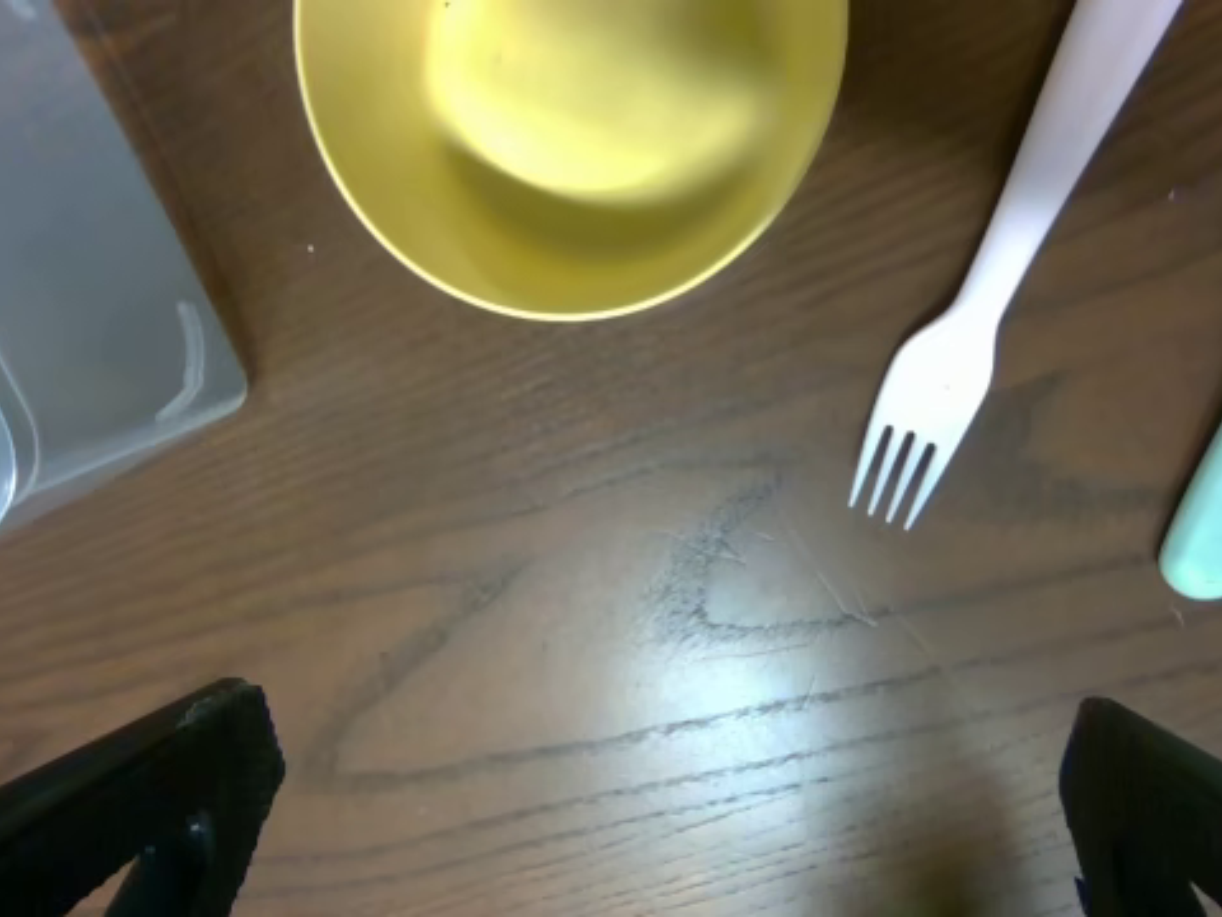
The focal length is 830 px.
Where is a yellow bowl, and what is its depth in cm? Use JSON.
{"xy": [571, 141], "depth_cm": 21.9}
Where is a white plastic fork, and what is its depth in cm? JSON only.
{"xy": [938, 378], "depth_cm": 21.6}
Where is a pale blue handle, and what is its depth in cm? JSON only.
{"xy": [1220, 526], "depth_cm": 21.2}
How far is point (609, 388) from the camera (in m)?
0.234
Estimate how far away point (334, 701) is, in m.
0.271
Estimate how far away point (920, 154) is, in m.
0.209
